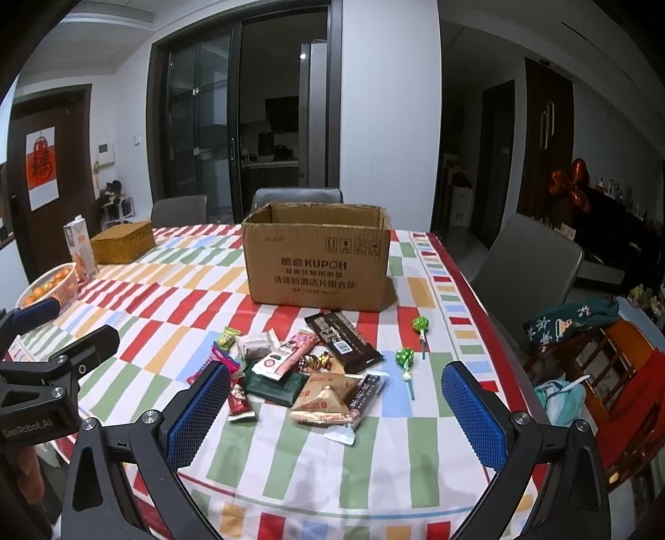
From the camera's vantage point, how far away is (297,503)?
0.173m

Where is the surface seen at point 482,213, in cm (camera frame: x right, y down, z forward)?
(197.0, -97.8, 295.6)

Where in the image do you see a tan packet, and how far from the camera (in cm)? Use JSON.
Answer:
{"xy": [326, 399], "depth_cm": 24.9}

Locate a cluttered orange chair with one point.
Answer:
(615,353)

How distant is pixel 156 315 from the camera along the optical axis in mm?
405

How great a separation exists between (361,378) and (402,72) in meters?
1.600

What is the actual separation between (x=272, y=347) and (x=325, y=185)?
1.432 metres

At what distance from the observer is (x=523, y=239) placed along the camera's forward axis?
0.684 metres

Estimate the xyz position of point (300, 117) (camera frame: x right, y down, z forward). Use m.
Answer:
(-0.252, -1.190, 1.511)

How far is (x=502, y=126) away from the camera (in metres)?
2.096

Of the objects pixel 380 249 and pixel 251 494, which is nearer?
pixel 251 494

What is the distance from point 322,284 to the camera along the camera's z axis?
0.414 metres

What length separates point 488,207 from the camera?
2.739 m

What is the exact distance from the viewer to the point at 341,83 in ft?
3.792

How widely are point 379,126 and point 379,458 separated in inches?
60.78

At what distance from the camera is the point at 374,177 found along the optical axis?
1.437 m

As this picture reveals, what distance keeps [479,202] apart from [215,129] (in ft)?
10.608

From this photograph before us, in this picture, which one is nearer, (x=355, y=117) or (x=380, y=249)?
(x=380, y=249)

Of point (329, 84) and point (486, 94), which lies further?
point (486, 94)
